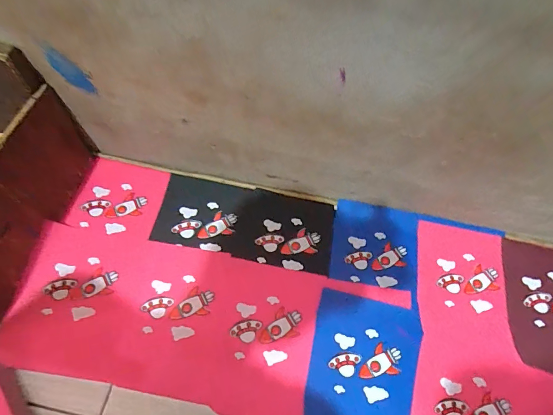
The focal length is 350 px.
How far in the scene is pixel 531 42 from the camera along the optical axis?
33.9cm

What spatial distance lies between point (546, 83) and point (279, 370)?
48.2cm

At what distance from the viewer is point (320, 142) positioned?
51.7 cm

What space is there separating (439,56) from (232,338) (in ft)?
1.493

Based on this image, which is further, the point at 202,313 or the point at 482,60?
the point at 202,313

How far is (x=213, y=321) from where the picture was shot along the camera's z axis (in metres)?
0.541

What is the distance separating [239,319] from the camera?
21.38 inches

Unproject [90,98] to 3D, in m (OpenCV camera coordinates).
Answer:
(-0.310, -0.182, 0.594)

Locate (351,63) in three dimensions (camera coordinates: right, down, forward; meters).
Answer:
(0.086, -0.165, 0.408)

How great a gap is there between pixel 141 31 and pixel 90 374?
47.9 centimetres

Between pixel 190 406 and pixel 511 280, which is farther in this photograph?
pixel 511 280

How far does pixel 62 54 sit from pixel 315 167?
1.350 ft

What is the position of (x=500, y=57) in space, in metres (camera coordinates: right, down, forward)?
(0.224, -0.150, 0.354)

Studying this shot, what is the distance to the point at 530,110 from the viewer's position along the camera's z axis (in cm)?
40.4

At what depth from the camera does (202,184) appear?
0.670 metres

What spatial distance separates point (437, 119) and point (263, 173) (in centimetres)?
29.7

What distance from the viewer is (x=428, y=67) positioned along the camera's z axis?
0.380 meters

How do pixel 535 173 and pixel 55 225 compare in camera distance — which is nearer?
pixel 535 173

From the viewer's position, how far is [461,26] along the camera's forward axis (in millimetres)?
336

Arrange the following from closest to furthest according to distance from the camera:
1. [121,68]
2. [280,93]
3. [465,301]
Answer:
[280,93], [121,68], [465,301]

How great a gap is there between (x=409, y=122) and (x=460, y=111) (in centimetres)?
5.8

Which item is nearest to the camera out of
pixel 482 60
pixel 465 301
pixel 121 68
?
pixel 482 60

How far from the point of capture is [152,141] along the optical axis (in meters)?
0.651
